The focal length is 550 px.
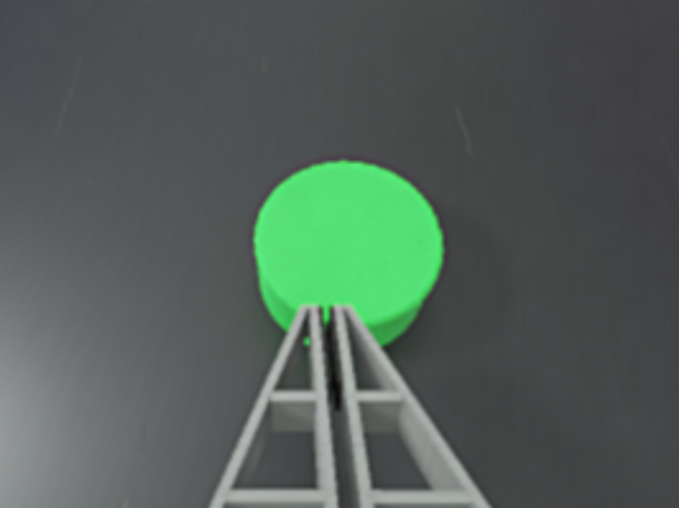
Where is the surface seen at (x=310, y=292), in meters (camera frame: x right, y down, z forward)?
(-0.008, 0.009, 0.126)

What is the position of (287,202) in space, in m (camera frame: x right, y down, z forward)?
(-0.014, -0.013, 0.136)

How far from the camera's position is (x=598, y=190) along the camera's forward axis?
6.75 inches

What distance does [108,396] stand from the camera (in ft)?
0.43

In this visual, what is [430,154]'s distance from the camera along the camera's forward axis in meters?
0.17

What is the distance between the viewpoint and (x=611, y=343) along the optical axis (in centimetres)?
15.1

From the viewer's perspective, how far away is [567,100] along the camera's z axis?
186 millimetres

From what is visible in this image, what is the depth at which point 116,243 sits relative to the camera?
15.1 cm

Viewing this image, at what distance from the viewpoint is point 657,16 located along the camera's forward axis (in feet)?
0.68

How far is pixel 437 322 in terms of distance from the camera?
0.15 m
